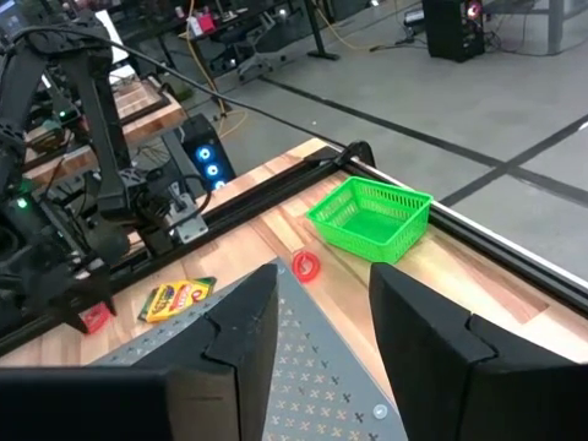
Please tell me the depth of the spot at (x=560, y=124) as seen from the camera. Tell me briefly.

The depth of the spot at (x=560, y=124) is 2118 mm.

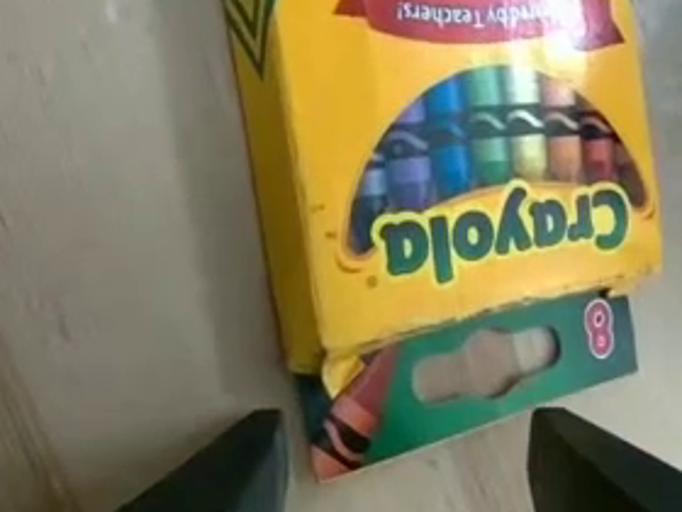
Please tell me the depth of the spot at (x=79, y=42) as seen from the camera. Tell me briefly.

The depth of the spot at (x=79, y=42) is 96 mm.

